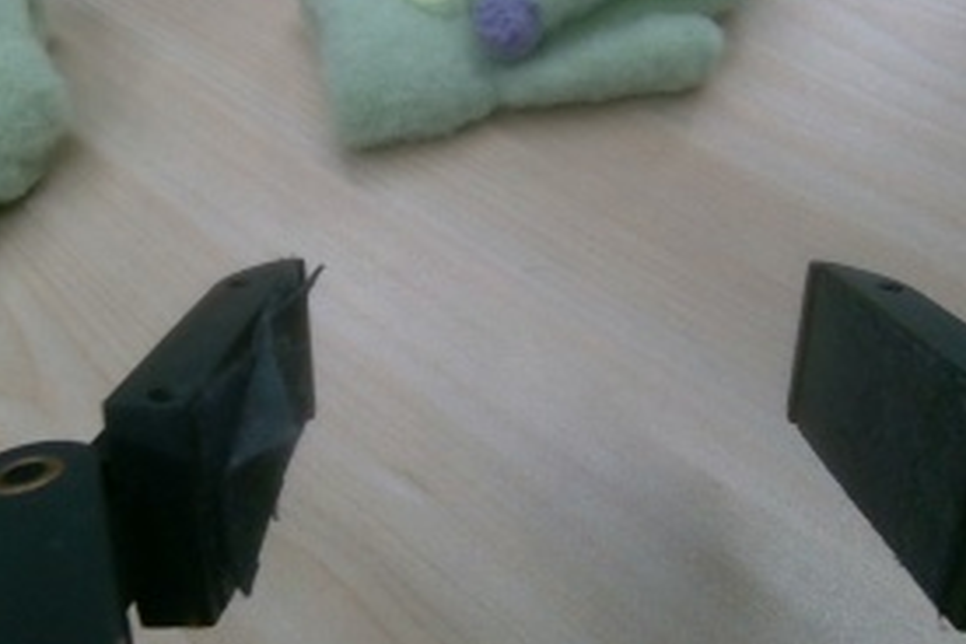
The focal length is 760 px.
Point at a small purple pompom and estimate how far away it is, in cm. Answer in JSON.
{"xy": [505, 8], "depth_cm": 16.3}
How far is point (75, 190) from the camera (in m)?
0.18
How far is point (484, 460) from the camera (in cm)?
13.5
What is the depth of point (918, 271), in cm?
14.9
